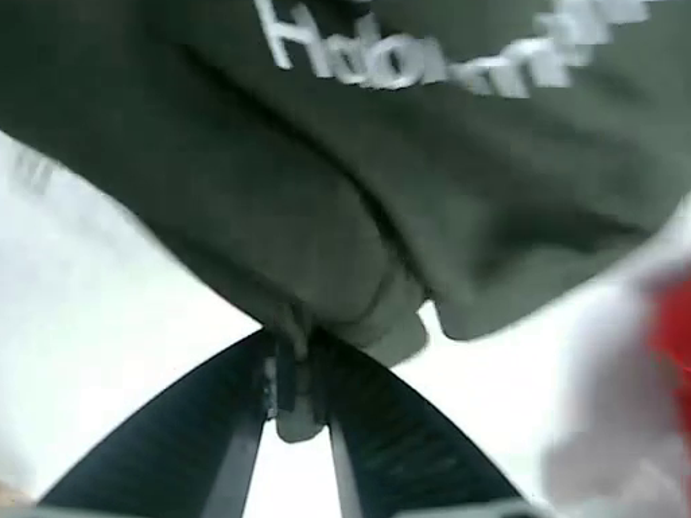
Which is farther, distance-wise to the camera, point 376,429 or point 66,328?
point 66,328

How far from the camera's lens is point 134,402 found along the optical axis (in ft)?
0.70

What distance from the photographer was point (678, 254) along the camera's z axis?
0.649ft

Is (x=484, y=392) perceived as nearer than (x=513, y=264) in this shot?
No

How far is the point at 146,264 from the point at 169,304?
0.052 feet

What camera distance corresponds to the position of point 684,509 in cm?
19.9

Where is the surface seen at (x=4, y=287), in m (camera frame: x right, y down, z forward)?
(-0.109, 0.009, 0.192)

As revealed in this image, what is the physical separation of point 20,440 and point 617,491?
0.706ft

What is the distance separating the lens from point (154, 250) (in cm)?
19.0

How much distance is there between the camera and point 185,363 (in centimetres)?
20.7

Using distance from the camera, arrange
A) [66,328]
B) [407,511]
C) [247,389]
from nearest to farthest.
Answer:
[407,511] < [247,389] < [66,328]

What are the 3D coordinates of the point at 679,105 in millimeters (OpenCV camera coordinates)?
(92, -42, 170)

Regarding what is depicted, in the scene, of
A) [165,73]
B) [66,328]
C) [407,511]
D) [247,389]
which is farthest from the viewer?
[66,328]

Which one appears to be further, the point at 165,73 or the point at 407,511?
the point at 165,73

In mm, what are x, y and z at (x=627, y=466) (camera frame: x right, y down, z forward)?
(107, 79, 235)

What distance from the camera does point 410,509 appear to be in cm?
8.2

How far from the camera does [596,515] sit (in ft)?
0.71

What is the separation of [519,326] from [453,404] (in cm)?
3.8

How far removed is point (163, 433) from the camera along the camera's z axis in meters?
0.10

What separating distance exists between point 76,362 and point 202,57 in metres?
0.11

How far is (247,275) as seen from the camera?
168mm

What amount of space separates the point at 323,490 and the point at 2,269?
138 mm

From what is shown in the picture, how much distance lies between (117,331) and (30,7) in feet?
0.33
